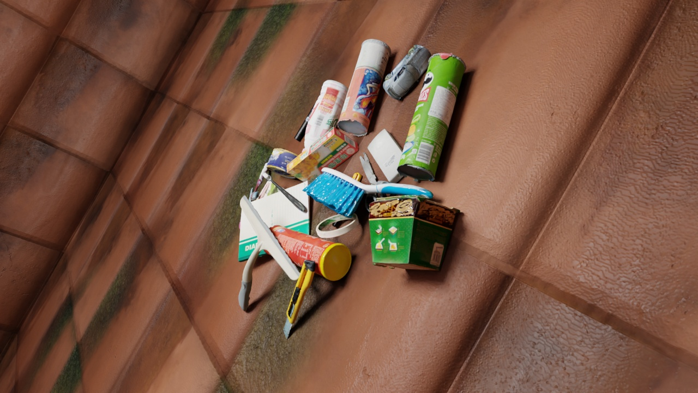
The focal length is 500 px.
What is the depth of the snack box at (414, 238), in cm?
80.6
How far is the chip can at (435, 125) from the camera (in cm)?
91.2
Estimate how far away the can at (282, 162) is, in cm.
122.6
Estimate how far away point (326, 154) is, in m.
1.109
